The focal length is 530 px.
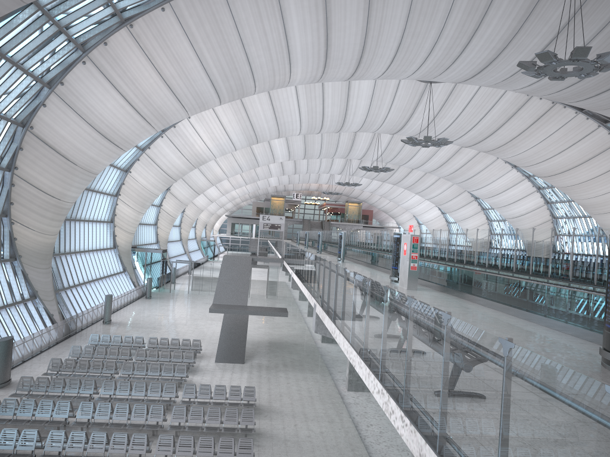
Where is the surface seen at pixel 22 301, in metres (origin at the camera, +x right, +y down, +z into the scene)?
(-14.24, 3.71, 26.61)

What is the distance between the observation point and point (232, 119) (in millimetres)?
43442

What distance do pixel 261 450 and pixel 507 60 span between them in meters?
24.6

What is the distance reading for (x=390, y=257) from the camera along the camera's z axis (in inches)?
980

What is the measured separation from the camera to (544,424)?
2.54m

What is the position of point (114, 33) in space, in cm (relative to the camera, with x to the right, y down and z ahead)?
(-832, -850, 2303)

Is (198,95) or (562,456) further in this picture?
(198,95)

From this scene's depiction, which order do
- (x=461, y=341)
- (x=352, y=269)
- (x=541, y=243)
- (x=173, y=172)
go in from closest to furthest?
(x=461, y=341)
(x=541, y=243)
(x=352, y=269)
(x=173, y=172)

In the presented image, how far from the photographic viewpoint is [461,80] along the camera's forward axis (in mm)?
33579

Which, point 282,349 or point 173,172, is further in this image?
point 173,172

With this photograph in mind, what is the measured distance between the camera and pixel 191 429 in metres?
16.1

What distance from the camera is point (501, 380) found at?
9.90 ft

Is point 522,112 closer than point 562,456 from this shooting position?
No

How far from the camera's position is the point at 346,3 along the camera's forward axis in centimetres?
2482

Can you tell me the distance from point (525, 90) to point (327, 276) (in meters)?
29.1

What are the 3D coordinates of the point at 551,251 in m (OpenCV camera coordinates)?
(6.51, 0.61, 13.95)

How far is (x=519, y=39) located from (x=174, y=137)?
87.7 feet

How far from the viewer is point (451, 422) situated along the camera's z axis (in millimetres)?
3704

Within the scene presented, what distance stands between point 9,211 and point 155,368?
459 inches

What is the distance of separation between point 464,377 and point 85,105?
2570 centimetres

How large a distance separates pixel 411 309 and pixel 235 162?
196 feet

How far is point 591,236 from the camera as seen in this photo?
40.4 ft

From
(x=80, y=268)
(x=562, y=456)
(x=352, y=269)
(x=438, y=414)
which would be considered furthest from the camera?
(x=80, y=268)
